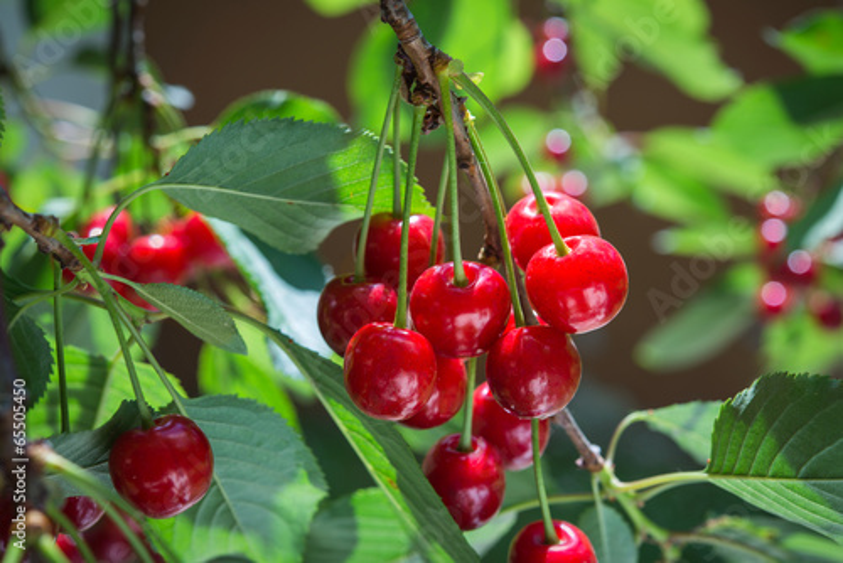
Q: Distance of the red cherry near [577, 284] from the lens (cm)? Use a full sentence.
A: The depth of the red cherry near [577, 284] is 24.4 centimeters.
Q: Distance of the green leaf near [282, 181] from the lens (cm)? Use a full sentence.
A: The depth of the green leaf near [282, 181] is 27.4 centimeters.
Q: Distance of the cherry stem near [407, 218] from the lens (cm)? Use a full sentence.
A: The depth of the cherry stem near [407, 218] is 25.2 centimeters.
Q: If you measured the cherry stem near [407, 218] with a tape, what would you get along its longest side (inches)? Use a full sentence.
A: At full length, the cherry stem near [407, 218] measures close to 1.8 inches.
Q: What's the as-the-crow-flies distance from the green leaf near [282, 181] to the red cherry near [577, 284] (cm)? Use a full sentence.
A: Going straight from the green leaf near [282, 181] to the red cherry near [577, 284] covers 7.2 centimeters.
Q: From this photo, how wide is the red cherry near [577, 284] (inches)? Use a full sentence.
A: In reality, the red cherry near [577, 284] is 0.8 inches wide.
